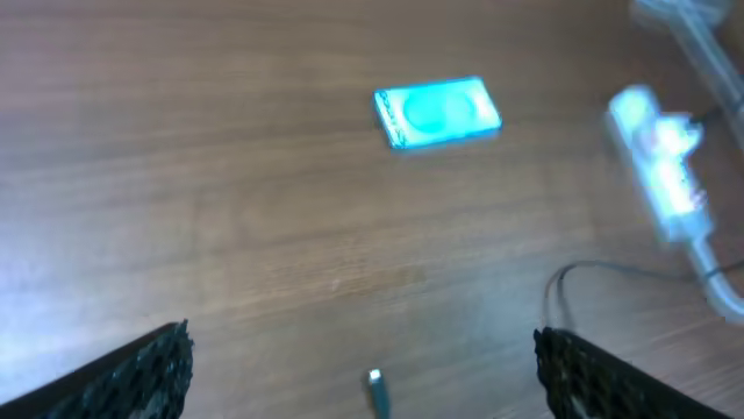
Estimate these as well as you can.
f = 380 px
In the photo, compared with the phone at pixel column 438, row 113, is the charger at pixel column 376, row 381 down or up?
Answer:
Down
Which lateral direction decreases the gripper's distance from the phone at pixel column 438, row 113?
Answer:
Right
Would 240mm of travel straight ahead put the fingertips further forward than the phone at pixel column 438, row 113? (Y/N)
Answer:
N
